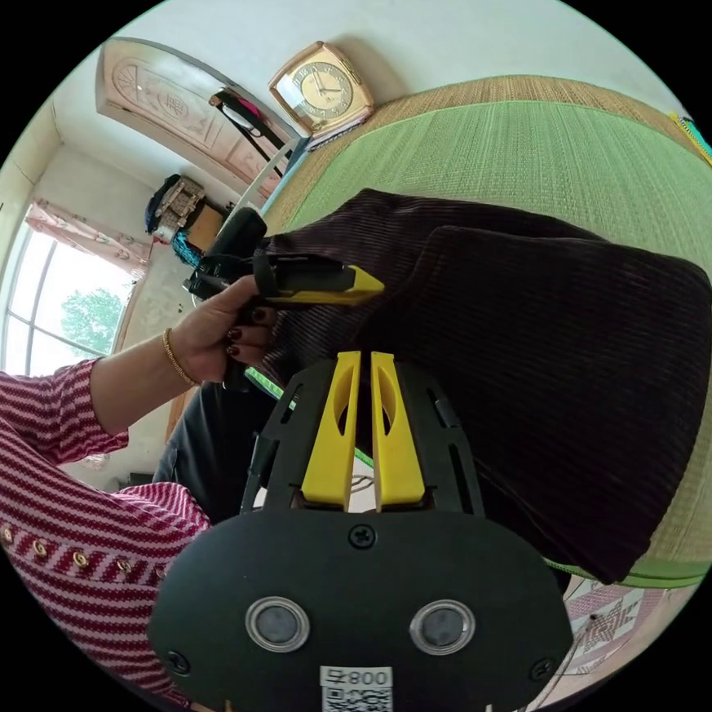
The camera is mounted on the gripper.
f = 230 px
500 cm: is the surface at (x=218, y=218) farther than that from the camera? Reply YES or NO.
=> NO
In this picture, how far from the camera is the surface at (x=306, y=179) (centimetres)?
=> 75.2 cm
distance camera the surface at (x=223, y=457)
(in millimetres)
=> 414 mm
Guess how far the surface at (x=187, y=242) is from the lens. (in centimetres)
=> 205.0 cm
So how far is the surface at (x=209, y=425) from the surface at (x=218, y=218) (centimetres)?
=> 277.9 cm
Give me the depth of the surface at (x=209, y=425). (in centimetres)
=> 44.4 cm
